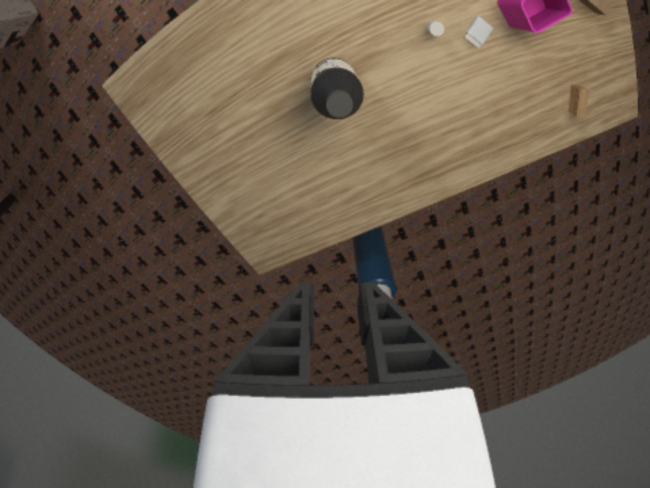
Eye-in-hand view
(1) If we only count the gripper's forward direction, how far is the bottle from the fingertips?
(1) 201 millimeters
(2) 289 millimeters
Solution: (2)
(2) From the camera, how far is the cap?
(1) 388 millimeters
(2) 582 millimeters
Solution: (1)
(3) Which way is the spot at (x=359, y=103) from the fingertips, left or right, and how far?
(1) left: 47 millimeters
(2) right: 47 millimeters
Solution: (2)
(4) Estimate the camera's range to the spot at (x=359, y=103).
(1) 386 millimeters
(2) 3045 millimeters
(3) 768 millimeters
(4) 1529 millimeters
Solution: (1)
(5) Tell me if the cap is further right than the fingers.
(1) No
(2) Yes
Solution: (2)
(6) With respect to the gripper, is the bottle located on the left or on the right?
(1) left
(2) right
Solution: (2)
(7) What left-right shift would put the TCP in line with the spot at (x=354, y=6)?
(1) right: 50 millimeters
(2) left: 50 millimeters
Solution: (1)
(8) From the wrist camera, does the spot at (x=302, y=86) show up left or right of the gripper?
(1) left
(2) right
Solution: (1)
